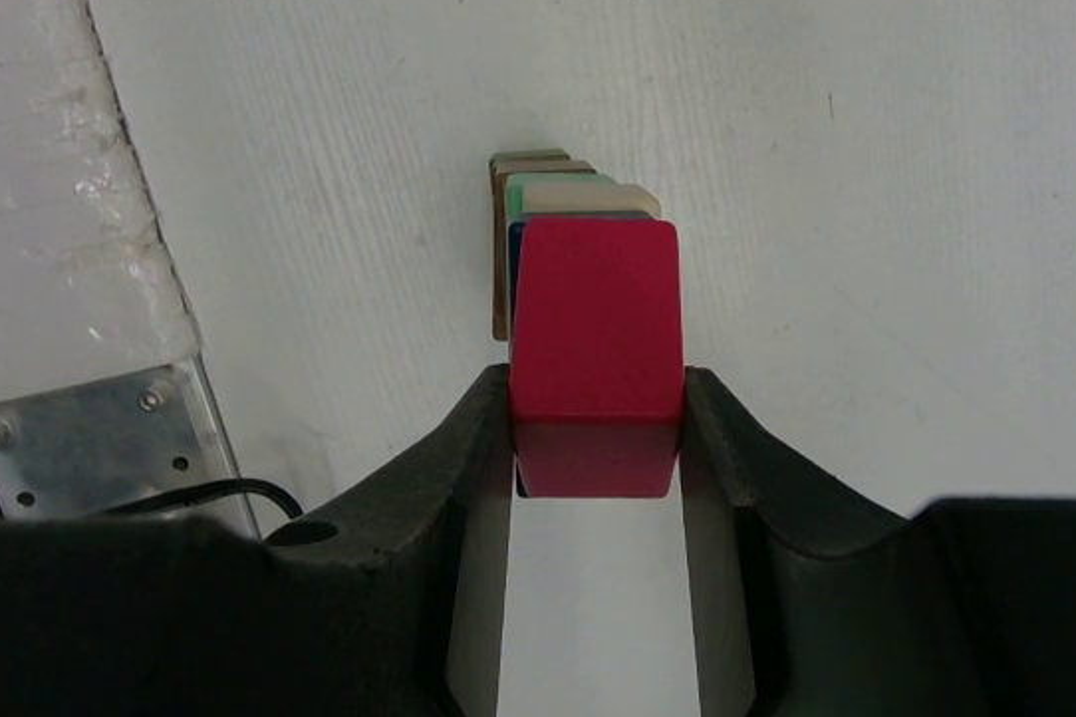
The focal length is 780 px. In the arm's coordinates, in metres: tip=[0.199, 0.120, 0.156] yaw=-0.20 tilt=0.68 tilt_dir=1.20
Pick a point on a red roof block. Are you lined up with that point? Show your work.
Red roof block: pixel (596, 314)
Where the gripper would land if lowered vertically: (604, 364)
Error right in the image: about -0.002 m
Error up in the image: about 0.012 m
Image right, in the arm's axes = (cos(yaw), sin(yaw)) = (cos(-0.20), sin(-0.20)) = (0.980, -0.199)
Image up, in the arm's axes = (-sin(yaw), cos(yaw)) = (0.199, 0.980)
Move = error right * image right + error up * image up = -0.002 * (0.980, -0.199) + 0.012 * (0.199, 0.980) = (0.000, 0.012) m
Goal = tip + move = (0.199, 0.120) + (0.000, 0.012) = (0.199, 0.132) m
Distance to move = sqrt(0.000^2 + 0.012^2) = 0.012 m
Lined up (within 0.02 m)? 0.012 < 0.02, so yes
